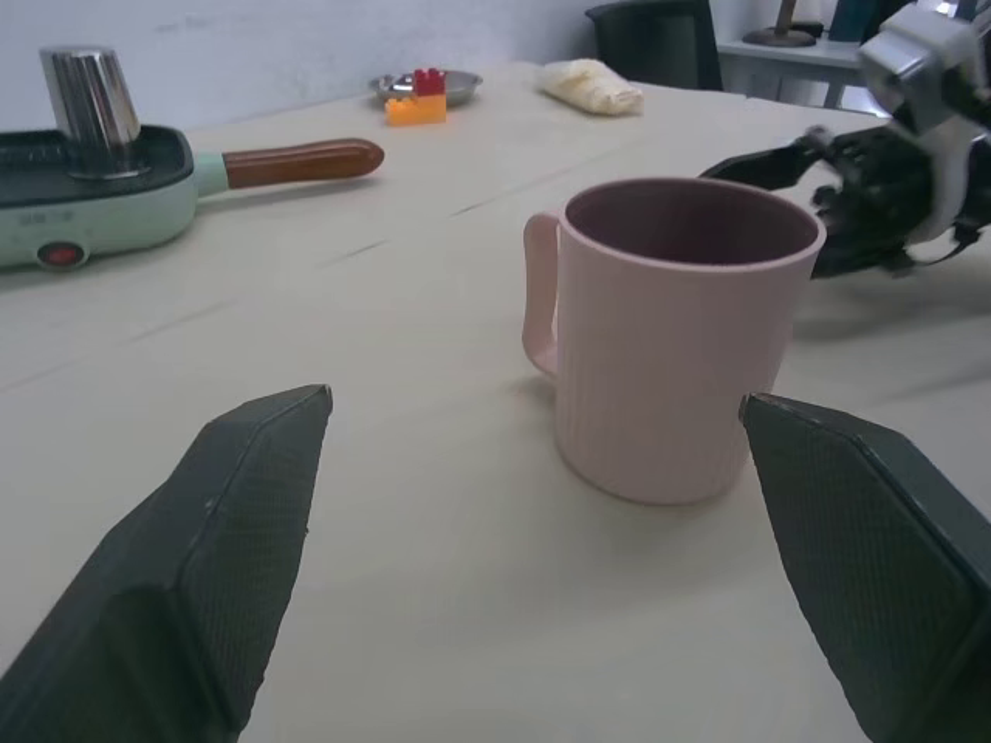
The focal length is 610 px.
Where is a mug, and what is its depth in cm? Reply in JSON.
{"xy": [682, 356], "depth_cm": 18.1}
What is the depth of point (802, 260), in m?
0.174
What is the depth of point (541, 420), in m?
0.254
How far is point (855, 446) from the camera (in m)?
0.074
